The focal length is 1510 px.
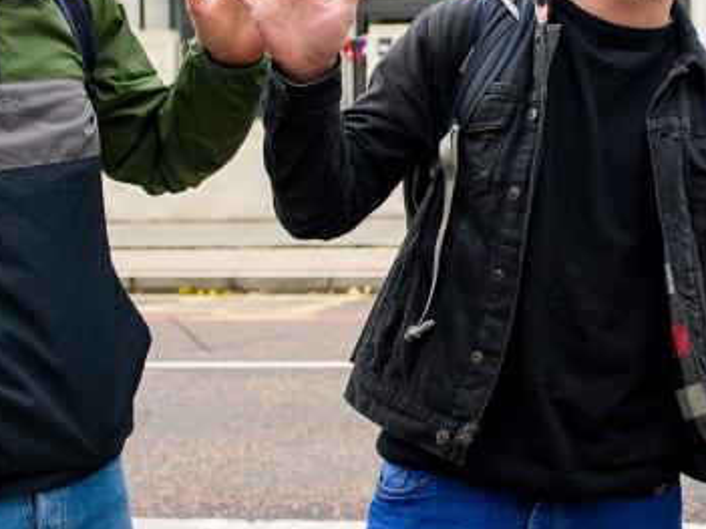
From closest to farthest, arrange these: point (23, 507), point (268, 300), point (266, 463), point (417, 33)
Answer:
1. point (23, 507)
2. point (417, 33)
3. point (266, 463)
4. point (268, 300)

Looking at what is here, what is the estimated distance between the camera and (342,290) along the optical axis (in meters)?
14.9

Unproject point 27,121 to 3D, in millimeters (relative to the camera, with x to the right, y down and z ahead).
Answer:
(-501, -223, 2386)

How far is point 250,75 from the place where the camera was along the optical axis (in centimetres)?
257

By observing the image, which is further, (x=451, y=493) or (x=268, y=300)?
(x=268, y=300)

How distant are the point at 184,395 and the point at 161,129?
21.4 ft

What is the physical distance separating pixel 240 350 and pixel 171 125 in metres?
8.19

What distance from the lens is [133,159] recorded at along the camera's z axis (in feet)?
8.91

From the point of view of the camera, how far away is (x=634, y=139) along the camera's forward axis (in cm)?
276

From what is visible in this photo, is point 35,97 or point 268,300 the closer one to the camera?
point 35,97

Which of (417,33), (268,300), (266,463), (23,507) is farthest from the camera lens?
(268,300)

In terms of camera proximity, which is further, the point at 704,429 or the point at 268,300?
the point at 268,300

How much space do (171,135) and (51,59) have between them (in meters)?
0.28

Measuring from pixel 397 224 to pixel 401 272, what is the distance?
1939 cm

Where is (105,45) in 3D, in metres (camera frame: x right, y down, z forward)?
(-0.43, -0.39, 2.70)

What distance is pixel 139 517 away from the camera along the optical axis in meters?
6.40

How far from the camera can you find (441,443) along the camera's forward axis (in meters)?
2.63

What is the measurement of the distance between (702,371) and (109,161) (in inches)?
44.5

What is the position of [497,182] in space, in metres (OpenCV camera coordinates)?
(0.26, -0.15, 2.69)

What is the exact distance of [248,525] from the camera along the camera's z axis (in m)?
6.11

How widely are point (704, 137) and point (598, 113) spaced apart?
0.69ft

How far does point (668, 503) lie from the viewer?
2.79 m

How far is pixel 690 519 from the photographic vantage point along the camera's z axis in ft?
19.8
